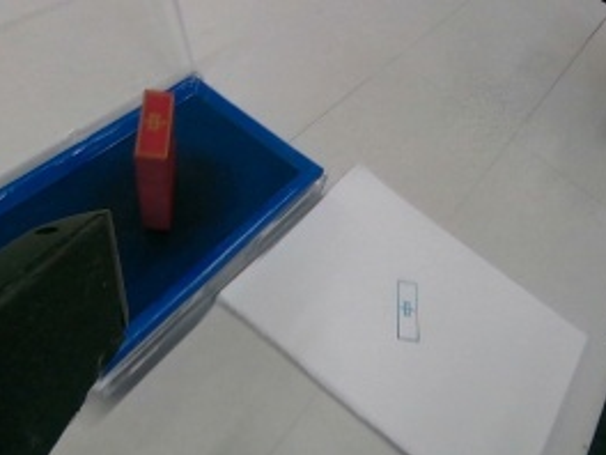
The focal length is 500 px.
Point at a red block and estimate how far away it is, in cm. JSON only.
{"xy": [154, 159], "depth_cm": 16.5}
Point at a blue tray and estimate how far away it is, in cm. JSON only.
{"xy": [301, 173], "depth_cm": 23.3}
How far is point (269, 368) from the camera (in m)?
0.196
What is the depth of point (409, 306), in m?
0.227
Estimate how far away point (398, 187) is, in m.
0.264
